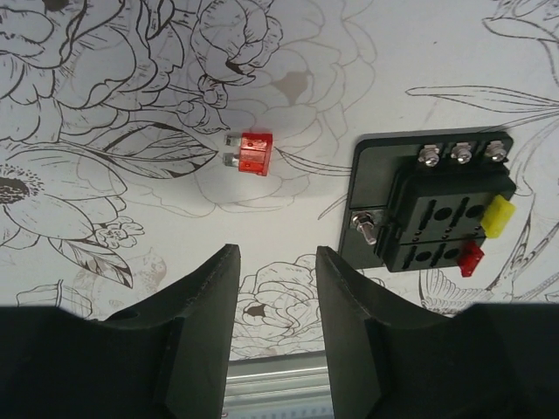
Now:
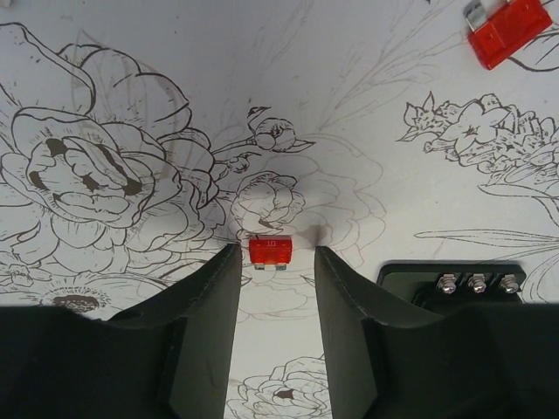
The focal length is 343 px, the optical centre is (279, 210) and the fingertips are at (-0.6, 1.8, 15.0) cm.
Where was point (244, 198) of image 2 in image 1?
[207, 24]
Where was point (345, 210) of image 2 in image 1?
[330, 50]
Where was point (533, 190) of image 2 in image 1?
[540, 30]
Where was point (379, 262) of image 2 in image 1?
[364, 132]
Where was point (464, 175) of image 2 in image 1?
[469, 2]
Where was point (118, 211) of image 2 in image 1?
[39, 39]
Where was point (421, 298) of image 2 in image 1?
[401, 178]
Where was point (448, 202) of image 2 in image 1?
[447, 43]
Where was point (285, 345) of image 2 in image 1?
[256, 246]
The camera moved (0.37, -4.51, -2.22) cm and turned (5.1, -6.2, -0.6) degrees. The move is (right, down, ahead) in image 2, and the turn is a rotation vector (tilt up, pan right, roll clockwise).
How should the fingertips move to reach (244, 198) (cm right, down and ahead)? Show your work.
Match in image 1: (207, 24)
Lens distortion: small
Corrected for the turn = (207, 24) rotated by (-5.1, 6.2, 0.6) degrees = (249, 64)
Parallax in y = 64 − 198 = -134 px
Pixels from centre = 64 − 210 = -146 px
Depth = (focal length × move down − pixels from centre × move ahead) ÷ parallax = (343 × (-4.51) − (-146) × (-2.22)) ÷ (-134) = (-1546.93 − 324.12) ÷ (-134) = -1871.05 ÷ (-134) = 14.0 cm
Right of the camera = (x − centre x) × depth ÷ focal length = (244 − 279) × 14.0 ÷ 343 = -1.4 cm
Down from the camera = (y − centre y) × depth ÷ focal length = (198 − 210) × 14.0 ÷ 343 = -0.5 cm
From the fingertips = (right, down, depth) − fingertips = (-1.4, -0.5, 14.0) − (-0.6, 1.8, 15.0) = (-0.8, -2.3, -1.0) cm
Between the fingers? no
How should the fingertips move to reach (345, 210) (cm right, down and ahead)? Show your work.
Match in image 1: (330, 50)
Lens distortion: small
Corrected for the turn = (330, 50) rotated by (-5.1, 6.2, 0.6) degrees = (368, 83)
Parallax in y = 83 − 210 = -127 px
Pixels from centre = 83 − 210 = -127 px
Depth = (focal length × move down − pixels from centre × move ahead) ÷ parallax = (343 × (-4.51) − (-127) × (-2.22)) ÷ (-127) = (-1546.93 − 281.94) ÷ (-127) = -1828.87 ÷ (-127) = 14.4 cm
Right of the camera = (x − centre x) × depth ÷ focal length = (345 − 279) × 14.4 ÷ 343 = 2.8 cm
Down from the camera = (y − centre y) × depth ÷ focal length = (210 − 210) × 14.4 ÷ 343 = 0.0 cm
From the fingertips = (right, down, depth) − fingertips = (2.8, 0.0, 14.4) − (-0.6, 1.8, 15.0) = (3.4, -1.8, -0.6) cm
Between the fingers? maybe
